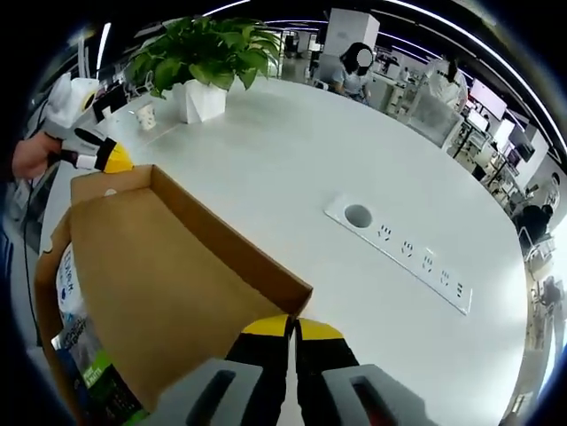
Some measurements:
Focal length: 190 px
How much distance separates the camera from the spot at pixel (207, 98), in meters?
0.340

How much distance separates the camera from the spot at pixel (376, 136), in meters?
0.420

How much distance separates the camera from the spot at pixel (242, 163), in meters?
0.293

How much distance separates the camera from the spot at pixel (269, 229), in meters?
0.227

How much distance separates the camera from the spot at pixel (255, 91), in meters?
0.555

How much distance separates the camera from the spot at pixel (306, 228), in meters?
0.233

